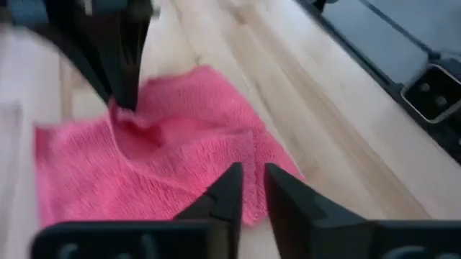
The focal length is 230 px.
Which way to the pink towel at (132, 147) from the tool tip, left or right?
left

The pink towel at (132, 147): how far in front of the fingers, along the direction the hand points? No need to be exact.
6 cm.

